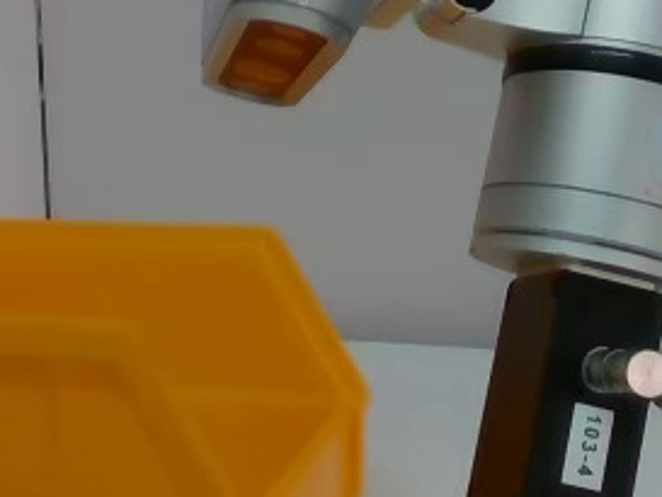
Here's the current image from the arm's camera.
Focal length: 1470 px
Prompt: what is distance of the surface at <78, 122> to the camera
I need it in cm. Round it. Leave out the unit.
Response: 88

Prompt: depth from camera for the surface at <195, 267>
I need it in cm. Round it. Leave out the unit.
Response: 53

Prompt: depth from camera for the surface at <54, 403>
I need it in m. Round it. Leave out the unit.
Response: 0.41

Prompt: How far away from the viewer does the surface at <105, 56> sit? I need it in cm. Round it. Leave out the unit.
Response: 87

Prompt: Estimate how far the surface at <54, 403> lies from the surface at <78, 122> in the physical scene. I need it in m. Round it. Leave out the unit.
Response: 0.49

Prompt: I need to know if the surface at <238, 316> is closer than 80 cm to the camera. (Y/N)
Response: Y

